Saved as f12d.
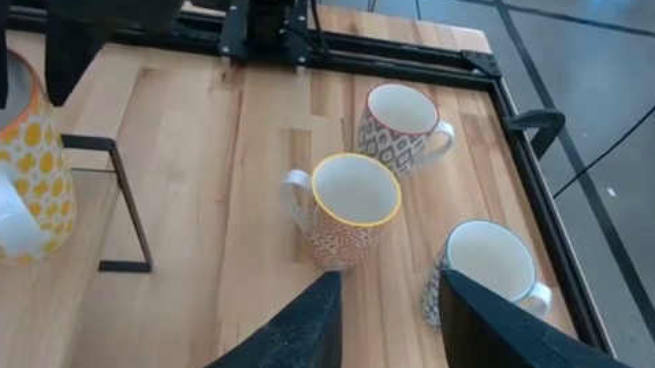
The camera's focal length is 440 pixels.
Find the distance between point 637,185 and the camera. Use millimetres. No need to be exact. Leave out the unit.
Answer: 2038
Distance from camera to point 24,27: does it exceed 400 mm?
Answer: yes
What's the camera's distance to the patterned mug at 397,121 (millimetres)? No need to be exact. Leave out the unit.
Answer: 510
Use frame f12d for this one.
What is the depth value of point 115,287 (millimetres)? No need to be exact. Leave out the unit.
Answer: 426
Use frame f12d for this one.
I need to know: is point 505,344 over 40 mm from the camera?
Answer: yes
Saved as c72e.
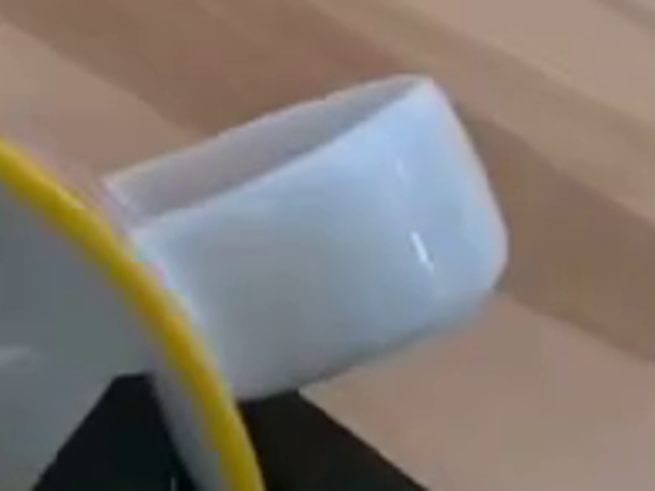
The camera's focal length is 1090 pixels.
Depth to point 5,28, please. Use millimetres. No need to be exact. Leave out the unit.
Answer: 179
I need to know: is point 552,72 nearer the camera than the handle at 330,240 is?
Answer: no
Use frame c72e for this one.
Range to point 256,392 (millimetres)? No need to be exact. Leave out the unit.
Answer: 94
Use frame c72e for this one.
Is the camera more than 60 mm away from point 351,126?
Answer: yes
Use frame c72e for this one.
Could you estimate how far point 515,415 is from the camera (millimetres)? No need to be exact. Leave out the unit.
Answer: 185
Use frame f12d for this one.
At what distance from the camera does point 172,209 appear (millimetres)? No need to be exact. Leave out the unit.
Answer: 493
